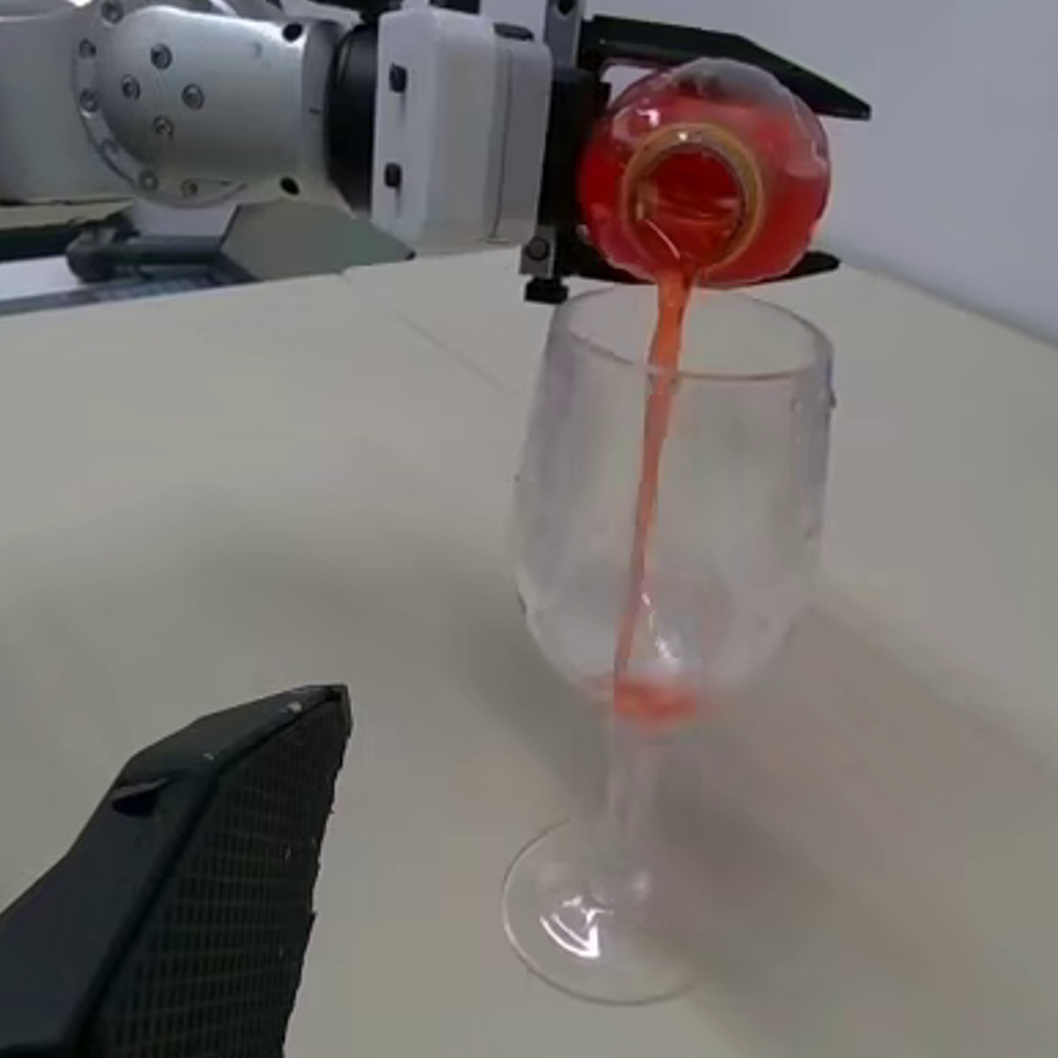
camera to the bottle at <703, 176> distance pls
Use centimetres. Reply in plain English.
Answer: The range from the camera to the bottle at <703, 176> is 24.4 centimetres.
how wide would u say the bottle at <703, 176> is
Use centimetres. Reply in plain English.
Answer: To fit around the bottle at <703, 176>, the fingers should spread 6.0 centimetres.
